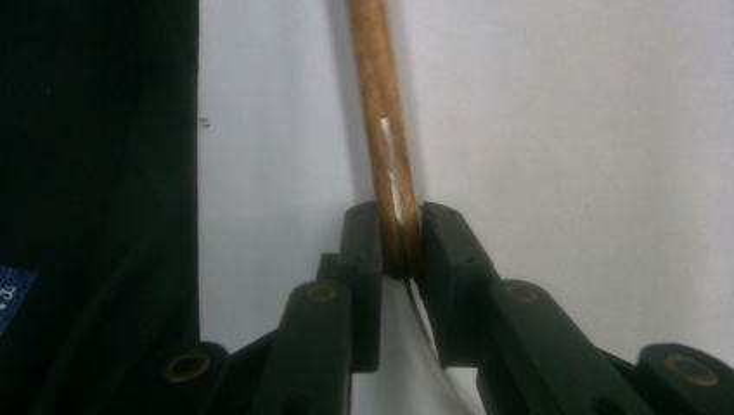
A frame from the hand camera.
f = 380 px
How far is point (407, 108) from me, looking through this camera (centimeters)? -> Estimated at 11.1 centimeters.
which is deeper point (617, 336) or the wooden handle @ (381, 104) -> Point (617, 336) is further.
